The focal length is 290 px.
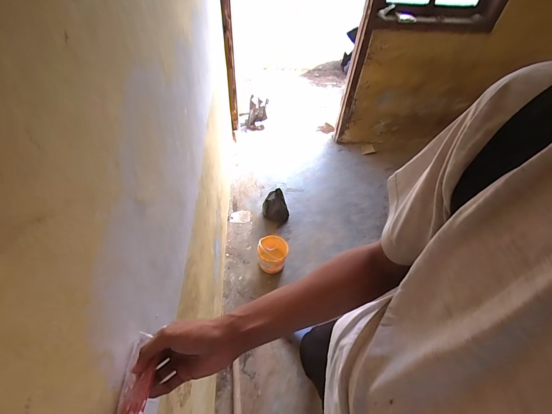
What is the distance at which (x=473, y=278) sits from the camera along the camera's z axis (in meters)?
0.232

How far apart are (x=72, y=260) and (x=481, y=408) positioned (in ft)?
1.248

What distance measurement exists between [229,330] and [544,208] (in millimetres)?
330

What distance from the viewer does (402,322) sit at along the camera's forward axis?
0.336m

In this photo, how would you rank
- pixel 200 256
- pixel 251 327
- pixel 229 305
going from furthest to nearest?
pixel 229 305 → pixel 200 256 → pixel 251 327

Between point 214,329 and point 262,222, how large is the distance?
4.409 feet

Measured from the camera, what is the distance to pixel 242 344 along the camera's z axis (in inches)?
14.49

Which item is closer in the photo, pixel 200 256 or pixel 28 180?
pixel 28 180

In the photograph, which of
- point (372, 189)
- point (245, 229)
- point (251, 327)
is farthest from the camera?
point (372, 189)

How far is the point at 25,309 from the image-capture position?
0.763ft

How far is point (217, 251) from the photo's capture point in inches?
53.40

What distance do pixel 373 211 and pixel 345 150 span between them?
0.579 meters

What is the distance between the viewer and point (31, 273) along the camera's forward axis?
0.237 m

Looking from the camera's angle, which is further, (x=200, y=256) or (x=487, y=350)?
(x=200, y=256)

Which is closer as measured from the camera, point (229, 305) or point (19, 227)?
point (19, 227)

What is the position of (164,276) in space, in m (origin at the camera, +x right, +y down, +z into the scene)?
(-0.219, 0.137, 0.576)

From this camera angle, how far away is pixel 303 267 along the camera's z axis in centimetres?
163.6

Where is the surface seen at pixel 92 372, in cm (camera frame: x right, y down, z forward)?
(-20.4, 18.4, 32.6)

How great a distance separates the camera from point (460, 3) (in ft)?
6.607

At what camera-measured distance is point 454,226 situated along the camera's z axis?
0.818 feet

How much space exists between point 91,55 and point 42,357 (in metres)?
0.300

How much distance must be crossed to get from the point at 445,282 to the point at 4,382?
356 mm

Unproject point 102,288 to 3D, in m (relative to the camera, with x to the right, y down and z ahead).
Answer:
(-0.209, 0.098, 0.353)
